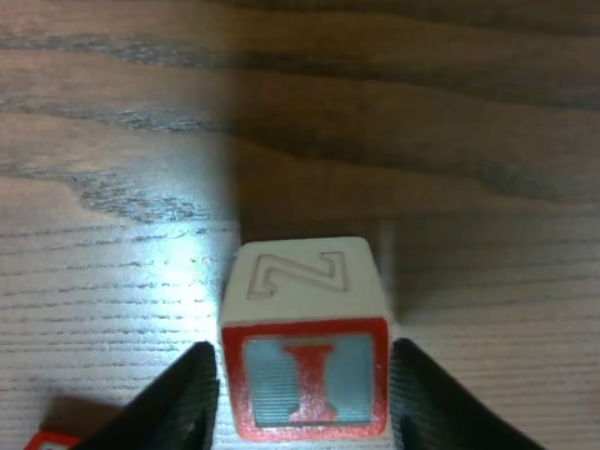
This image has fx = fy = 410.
From the wrist cam's point of view, where is the block at pixel x=305, y=310 relative to the gripper's aim, horizontally and vertically?
a. 2 mm to the right / 26 mm down b. 2 mm to the right / 26 mm up
b
